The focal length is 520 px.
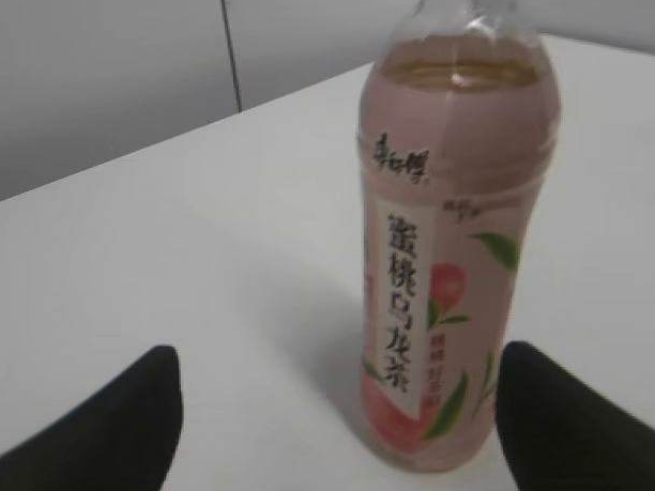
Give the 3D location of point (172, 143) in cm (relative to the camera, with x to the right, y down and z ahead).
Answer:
(-14.5, -9.5, 49.0)

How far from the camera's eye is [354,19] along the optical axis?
648 millimetres

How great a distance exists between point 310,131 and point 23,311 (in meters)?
0.286

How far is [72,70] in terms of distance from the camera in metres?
0.483

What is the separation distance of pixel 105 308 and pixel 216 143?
217 millimetres

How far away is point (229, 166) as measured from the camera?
1.484 feet

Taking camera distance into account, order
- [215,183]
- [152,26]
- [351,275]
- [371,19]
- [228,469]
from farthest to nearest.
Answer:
[371,19]
[152,26]
[215,183]
[351,275]
[228,469]

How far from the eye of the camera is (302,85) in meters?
0.649

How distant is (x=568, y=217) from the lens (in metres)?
0.369

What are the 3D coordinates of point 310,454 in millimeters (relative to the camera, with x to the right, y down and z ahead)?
(-7, 92, 238)

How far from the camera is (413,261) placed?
0.561 ft

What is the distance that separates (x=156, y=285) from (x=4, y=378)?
3.64 inches

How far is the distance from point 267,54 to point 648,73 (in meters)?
0.418

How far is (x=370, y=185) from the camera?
16.6 centimetres

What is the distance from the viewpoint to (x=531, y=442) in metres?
0.103

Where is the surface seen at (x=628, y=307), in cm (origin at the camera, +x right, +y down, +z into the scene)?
(16.9, 3.5, 30.0)

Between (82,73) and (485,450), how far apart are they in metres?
0.465

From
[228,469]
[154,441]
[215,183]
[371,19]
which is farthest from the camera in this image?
[371,19]

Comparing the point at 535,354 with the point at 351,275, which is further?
the point at 351,275

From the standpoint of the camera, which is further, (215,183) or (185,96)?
(185,96)

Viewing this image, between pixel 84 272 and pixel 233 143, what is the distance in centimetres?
19.3

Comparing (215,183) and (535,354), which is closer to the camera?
(535,354)

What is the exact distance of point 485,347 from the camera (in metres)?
0.197
